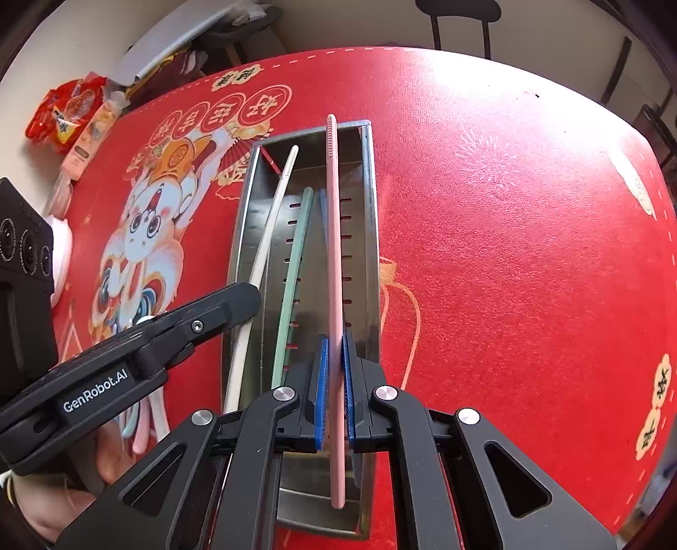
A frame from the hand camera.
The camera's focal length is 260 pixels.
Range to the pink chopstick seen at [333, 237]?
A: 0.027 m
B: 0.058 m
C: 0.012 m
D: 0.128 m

D

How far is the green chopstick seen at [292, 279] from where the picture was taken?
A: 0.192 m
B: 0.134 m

A

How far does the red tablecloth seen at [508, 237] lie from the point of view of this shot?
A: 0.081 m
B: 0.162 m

B

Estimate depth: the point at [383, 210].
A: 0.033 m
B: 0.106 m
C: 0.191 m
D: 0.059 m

C

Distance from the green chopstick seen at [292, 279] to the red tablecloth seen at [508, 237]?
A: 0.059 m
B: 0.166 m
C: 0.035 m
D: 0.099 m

B

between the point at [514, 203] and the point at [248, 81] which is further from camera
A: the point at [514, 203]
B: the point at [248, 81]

B

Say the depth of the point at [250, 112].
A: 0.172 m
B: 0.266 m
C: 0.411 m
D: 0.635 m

B

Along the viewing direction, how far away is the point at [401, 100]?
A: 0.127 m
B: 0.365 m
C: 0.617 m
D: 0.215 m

D

